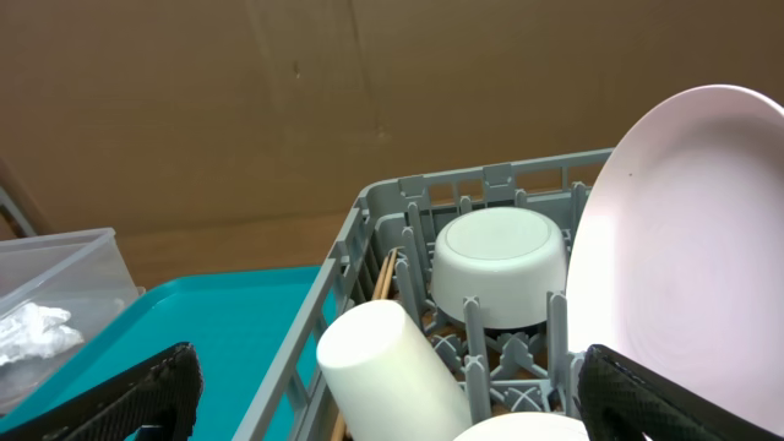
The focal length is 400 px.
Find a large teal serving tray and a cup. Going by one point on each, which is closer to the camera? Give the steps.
Large teal serving tray: at (227, 311), depth ≈ 46.7 cm
Cup: at (398, 396), depth ≈ 20.9 cm
Comparison: 20.9 < 46.7
Answer: cup
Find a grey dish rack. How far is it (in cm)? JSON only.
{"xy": [401, 197], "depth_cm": 46.1}
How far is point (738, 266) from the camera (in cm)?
19.5
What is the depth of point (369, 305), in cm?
24.5
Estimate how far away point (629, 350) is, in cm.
23.7
